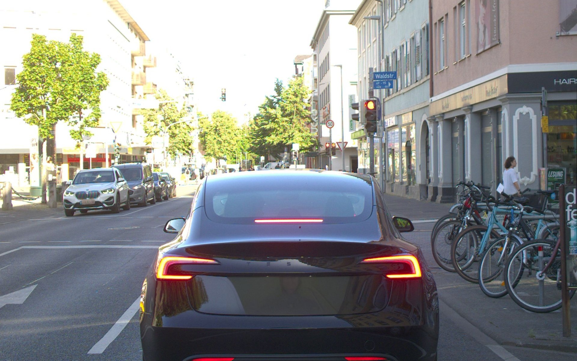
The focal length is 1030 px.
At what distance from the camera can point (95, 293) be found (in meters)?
12.2

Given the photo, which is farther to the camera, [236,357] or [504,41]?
[504,41]

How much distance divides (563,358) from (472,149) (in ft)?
90.1

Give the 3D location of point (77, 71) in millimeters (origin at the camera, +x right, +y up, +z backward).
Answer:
(-9004, 4519, -44473)

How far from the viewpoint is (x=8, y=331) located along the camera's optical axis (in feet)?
30.8

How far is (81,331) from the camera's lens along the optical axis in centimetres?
939

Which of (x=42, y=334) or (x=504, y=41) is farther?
(x=504, y=41)

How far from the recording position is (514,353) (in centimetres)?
832

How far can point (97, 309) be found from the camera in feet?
35.5

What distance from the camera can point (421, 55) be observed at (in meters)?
45.0

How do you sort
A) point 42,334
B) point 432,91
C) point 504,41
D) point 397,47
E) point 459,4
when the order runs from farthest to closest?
point 397,47 > point 432,91 > point 459,4 > point 504,41 > point 42,334

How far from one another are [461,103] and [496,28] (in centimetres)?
556

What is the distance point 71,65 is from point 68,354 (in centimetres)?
4638

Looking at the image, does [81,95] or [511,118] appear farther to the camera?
[81,95]

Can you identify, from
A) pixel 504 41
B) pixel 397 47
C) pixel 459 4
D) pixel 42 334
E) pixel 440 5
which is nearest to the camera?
pixel 42 334

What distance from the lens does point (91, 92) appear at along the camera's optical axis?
52455mm

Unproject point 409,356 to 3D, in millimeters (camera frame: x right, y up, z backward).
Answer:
(678, -987, -5688)

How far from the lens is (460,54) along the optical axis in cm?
3570

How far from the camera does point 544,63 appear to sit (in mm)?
27028

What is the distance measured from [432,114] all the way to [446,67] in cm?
337

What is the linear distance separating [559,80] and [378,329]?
22411 mm

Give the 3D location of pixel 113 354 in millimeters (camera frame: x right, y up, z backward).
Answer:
(-1387, -1414, -8252)

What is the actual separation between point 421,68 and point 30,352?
38.0 m
